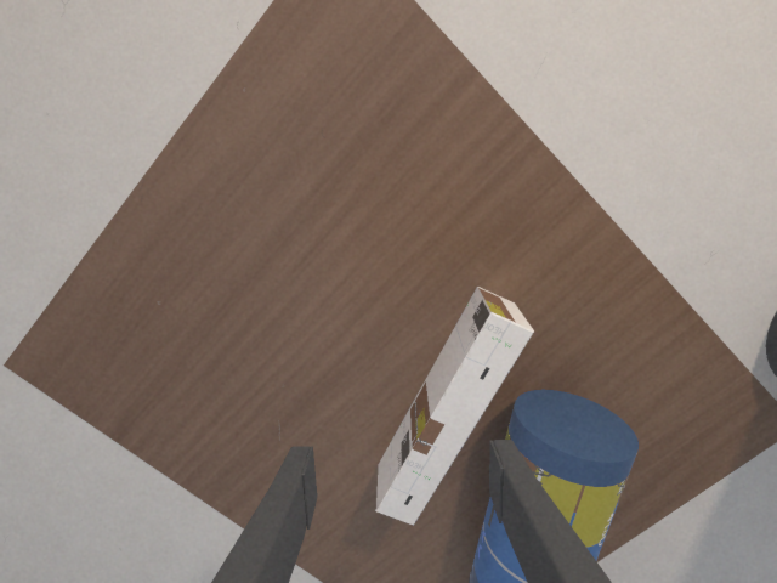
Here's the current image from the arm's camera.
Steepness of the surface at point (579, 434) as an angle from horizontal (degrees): 90
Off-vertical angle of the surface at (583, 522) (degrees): 85
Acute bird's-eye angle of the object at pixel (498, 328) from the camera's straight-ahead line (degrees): 22
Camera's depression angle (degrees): 71
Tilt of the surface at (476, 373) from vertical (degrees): 90
